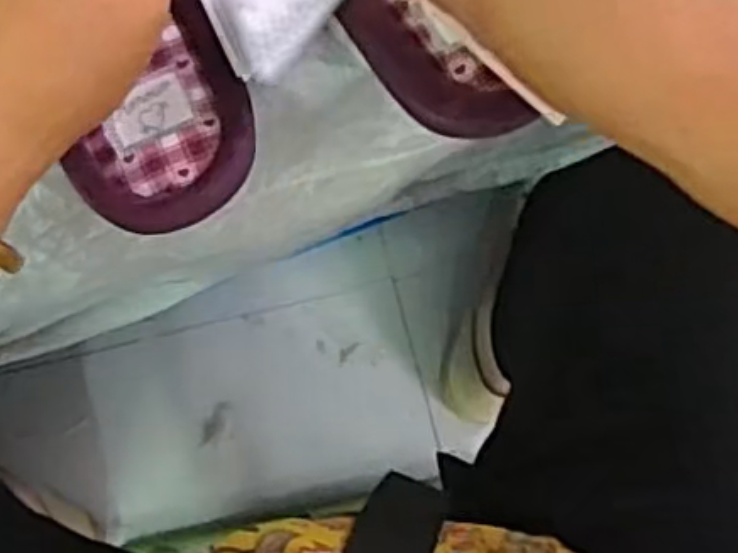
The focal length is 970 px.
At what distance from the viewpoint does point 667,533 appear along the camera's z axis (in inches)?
21.19

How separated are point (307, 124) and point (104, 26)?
0.16 metres

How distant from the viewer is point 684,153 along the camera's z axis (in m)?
0.31

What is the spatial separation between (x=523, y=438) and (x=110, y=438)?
1.506 feet

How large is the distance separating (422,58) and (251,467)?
0.58 metres

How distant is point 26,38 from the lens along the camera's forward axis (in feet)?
0.85

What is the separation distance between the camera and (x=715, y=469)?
1.778 feet

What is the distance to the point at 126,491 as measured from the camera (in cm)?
86.6

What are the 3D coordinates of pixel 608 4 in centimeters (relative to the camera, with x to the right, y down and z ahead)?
(6.5, -7.9, 30.6)

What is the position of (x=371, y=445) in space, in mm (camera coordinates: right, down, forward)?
(-6, 154, 909)

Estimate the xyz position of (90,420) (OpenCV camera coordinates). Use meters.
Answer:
(-0.263, 0.135, 0.878)

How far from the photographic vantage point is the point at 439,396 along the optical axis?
0.91 metres

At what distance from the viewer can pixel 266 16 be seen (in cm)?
33.3

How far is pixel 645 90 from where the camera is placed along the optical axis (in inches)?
12.13

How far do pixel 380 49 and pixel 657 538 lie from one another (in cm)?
30.3

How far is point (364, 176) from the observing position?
490 mm
